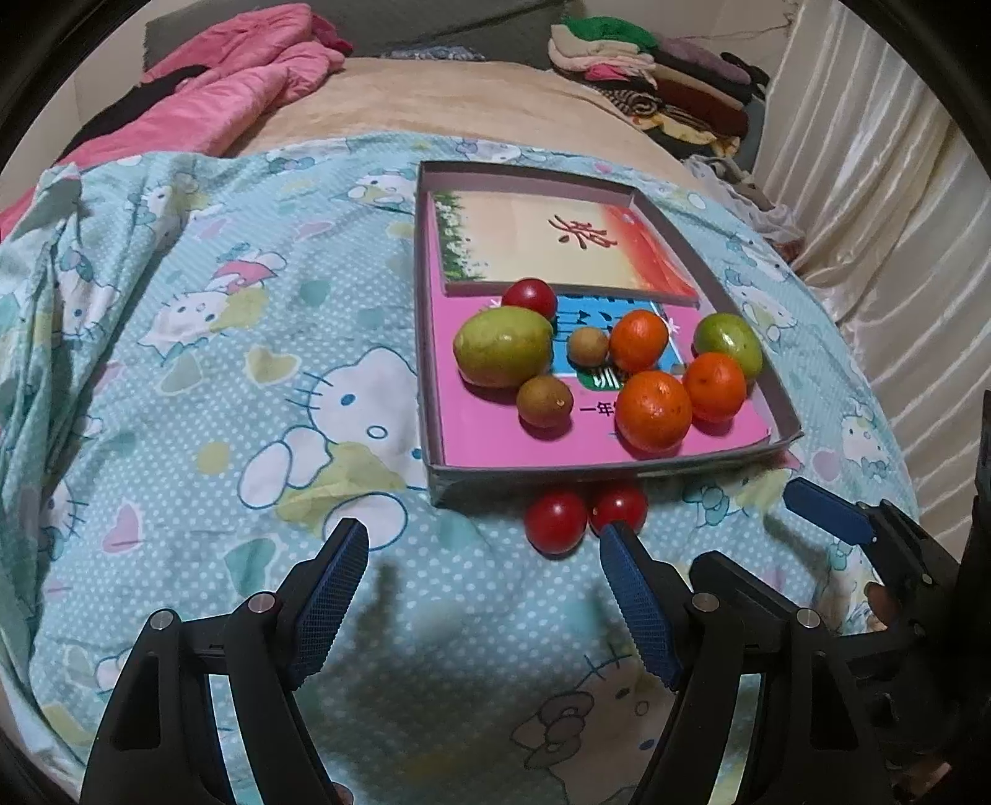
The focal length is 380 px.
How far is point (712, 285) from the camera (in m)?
0.254
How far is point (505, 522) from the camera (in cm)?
16.7
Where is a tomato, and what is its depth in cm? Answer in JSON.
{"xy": [555, 521], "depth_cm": 15.6}
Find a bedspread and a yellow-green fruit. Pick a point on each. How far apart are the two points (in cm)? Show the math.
Bedspread: at (208, 325), depth ≈ 18.8 cm
Yellow-green fruit: at (503, 345), depth ≈ 17.0 cm
Gap across the image ≈ 18.4 cm
Depth gap = 18.8 - 17.0 = 1.8 cm
Straight-line distance = sqrt(gap across the image^2 + depth gap^2) = sqrt(18.4^2 + 1.8^2) = 18.5 cm
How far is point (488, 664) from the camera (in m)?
0.129
